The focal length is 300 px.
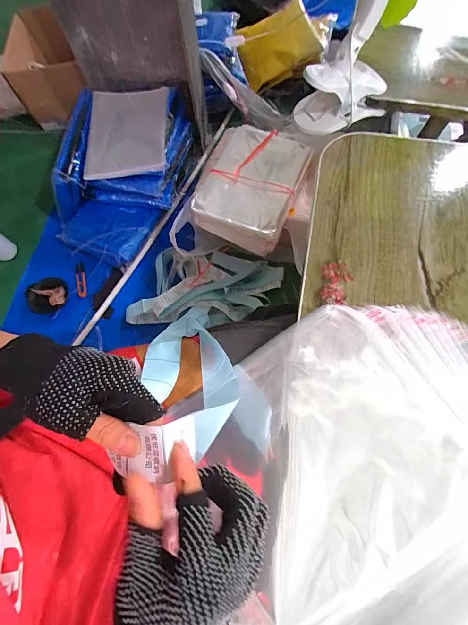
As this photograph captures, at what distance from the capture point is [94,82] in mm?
902

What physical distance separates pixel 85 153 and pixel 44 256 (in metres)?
0.337

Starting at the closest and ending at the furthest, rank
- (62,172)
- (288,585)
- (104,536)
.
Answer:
(288,585) → (104,536) → (62,172)

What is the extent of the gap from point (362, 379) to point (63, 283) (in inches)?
33.94

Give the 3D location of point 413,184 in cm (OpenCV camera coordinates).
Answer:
(23.5, -16.8, 39.6)

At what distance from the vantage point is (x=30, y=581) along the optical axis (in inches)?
9.81

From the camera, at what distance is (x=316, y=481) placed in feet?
0.963

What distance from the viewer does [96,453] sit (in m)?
0.316

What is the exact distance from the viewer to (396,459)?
0.289 meters

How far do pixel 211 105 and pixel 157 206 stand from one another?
46.3 cm

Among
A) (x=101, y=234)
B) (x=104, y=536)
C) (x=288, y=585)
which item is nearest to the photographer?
(x=288, y=585)

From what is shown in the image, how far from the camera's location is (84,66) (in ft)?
2.887

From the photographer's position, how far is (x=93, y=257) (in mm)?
908

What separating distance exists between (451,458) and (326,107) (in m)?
0.516

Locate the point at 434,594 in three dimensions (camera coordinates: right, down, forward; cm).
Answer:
(16.4, 23.1, 25.4)

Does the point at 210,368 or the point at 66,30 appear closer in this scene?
the point at 210,368

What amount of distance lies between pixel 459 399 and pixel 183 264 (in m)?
0.720

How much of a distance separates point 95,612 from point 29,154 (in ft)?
4.462

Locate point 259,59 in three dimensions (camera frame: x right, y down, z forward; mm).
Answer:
(91, -887, 1049)

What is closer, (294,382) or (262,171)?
(294,382)

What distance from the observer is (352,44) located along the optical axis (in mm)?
408

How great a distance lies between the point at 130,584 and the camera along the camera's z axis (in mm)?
178
